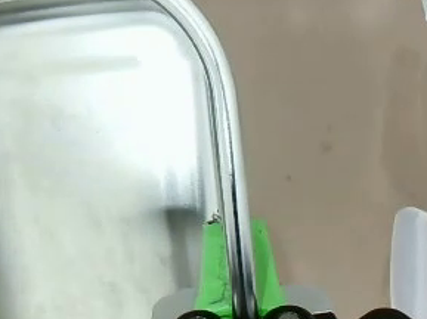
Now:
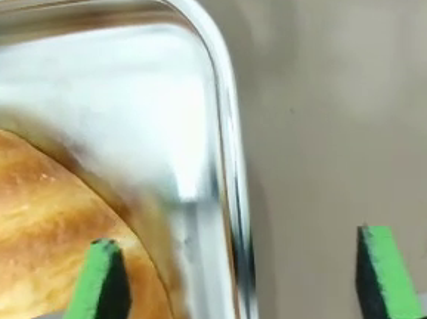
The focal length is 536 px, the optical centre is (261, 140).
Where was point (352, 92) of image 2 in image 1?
[267, 44]
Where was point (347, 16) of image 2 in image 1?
out of view
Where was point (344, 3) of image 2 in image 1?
out of view
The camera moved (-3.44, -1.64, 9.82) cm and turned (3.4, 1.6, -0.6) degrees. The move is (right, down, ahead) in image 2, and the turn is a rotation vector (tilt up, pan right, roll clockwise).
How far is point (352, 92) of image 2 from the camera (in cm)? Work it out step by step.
In image 1: (267, 44)
Lens distortion: small
Corrected for the turn = (267, 44) rotated by (-3.4, -1.6, 0.6) degrees = (253, 77)
Parallax in x = 253 - 352 = -99 px
Pixels from centre = 253 - 261 = -8 px
Depth = (focal length · move right - pixels from centre · move ahead) / parallax = (536 · (-3.44) - (-8) · 9.82) / (-99) = (-1843.84 - (-78.56)) / (-99) = -1765.28 / (-99) = 17.8 cm
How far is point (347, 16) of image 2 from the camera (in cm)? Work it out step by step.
In image 1: out of view, so can't triangulate
Estimated depth ≈ 17.1 cm
